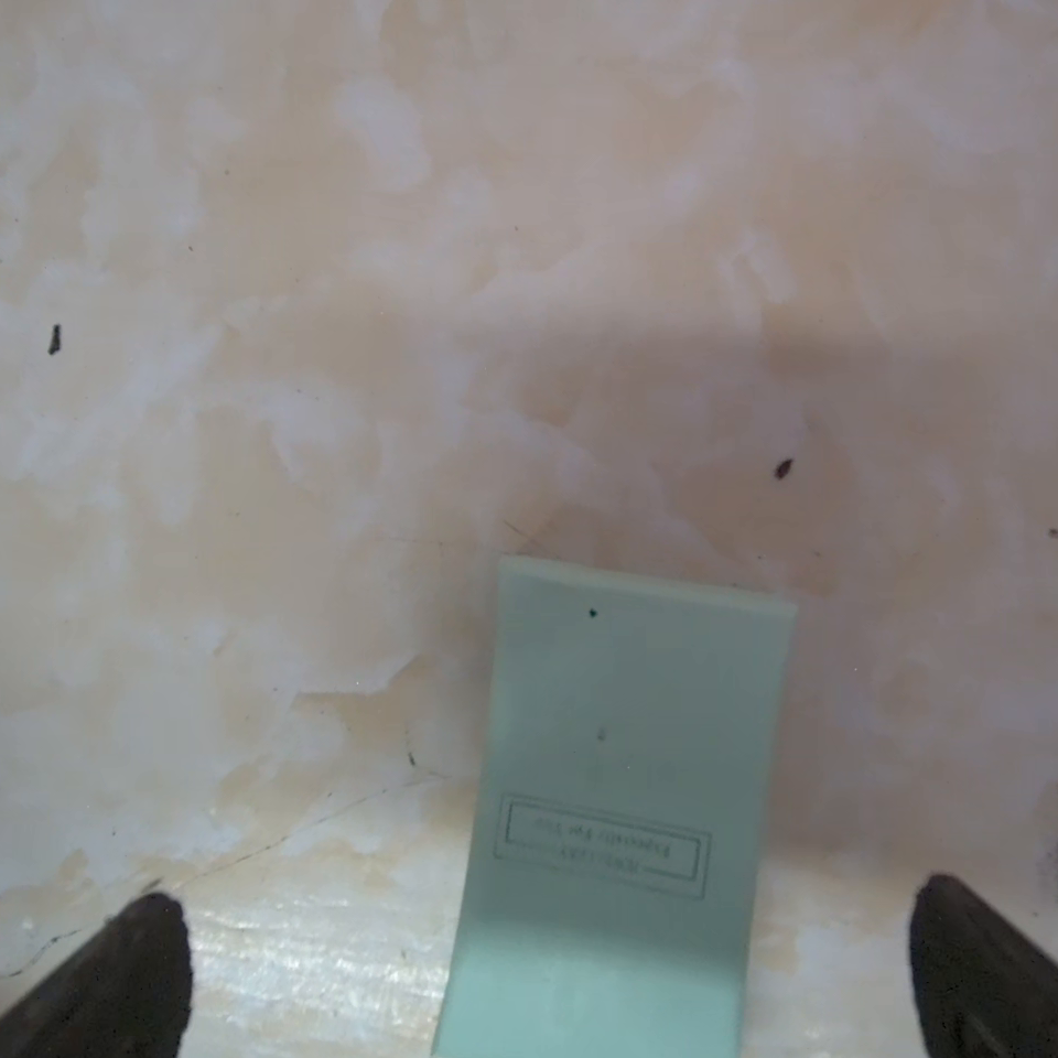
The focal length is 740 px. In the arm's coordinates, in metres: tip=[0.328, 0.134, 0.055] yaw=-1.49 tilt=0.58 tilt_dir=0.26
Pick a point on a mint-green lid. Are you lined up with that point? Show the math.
Mint-green lid: pixel (618, 824)
Where the gripper would land: (573, 852)
Offset right in the image ~ 0.008 m
Offset up in the image ~ 0.004 m
Image right, in the arm's axes = (cos(yaw), sin(yaw)) = (cos(-1.49), sin(-1.49)) = (0.081, -0.997)
Image up, in the arm's axes = (-sin(yaw), cos(yaw)) = (0.997, 0.081)
Move = offset right * image right + offset up * image up = 0.008 * (0.081, -0.997) + 0.004 * (0.997, 0.081) = (0.005, -0.008) m
Target = tip + move = (0.328, 0.134) + (0.005, -0.008) = (0.333, 0.126) m
Distance to move = sqrt(0.005**2 + (-0.008)**2) = 0.009 m
Lined up (within 0.02 m)? 0.009 < 0.02, so yes
